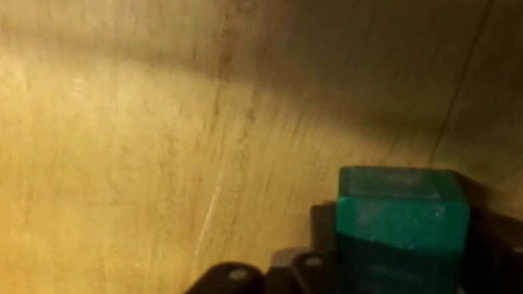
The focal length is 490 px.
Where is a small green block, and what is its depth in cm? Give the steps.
Position in the image: (402, 240)
Edges: (336, 238), (465, 245)
Apparent span = √((465 - 336)² + (245 - 238)²) = 129 px
Actual span ≈ 3.7 cm
Depth = focal length · actual span / apparent span = 490 · 3.7 / 129 = 14.1 cm
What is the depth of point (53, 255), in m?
0.190
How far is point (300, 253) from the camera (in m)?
0.128
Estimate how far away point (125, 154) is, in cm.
17.0
